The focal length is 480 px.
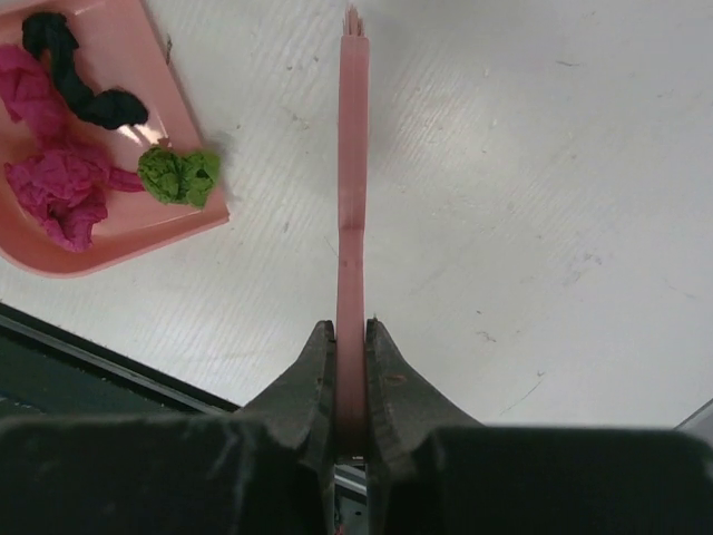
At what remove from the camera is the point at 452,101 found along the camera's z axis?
0.953 ft

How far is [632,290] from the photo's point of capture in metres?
0.350

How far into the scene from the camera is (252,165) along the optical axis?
12.25 inches

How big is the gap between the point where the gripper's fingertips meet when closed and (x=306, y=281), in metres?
0.205

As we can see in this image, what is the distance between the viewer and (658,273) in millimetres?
344

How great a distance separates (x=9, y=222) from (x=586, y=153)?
366mm

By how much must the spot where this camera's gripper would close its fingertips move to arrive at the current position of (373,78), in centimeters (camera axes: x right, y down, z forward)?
(1.1, -13.1, 13.6)

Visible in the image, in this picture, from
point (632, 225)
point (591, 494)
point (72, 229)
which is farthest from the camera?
point (632, 225)

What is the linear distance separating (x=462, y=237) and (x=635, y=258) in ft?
0.409

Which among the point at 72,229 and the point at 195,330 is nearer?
the point at 72,229

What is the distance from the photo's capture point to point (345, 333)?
12.1cm

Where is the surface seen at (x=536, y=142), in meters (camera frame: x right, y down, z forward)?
(0.113, -0.079, 0.301)

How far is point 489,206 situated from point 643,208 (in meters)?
0.104

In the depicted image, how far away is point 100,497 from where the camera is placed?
0.102ft

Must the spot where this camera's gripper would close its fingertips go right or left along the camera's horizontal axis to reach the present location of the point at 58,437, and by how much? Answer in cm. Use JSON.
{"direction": "left", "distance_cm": 2.0}

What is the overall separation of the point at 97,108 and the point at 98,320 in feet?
0.550

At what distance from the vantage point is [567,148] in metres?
0.303

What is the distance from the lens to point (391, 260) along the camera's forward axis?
34.2 centimetres

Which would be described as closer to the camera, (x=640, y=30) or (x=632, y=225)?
(x=640, y=30)

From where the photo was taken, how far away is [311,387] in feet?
0.298

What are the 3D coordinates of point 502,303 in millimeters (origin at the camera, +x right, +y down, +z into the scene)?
(109, 27, 357)

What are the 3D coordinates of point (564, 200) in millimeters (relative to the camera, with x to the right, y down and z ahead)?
(138, -45, 319)

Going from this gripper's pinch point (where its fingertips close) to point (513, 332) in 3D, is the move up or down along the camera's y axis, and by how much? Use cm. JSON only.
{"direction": "down", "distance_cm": 3.1}

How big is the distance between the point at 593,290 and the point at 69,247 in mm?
364

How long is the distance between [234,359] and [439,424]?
336 millimetres

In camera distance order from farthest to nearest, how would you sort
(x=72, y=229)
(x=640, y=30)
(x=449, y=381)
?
1. (x=449, y=381)
2. (x=72, y=229)
3. (x=640, y=30)

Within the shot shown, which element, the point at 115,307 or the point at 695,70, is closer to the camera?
the point at 695,70
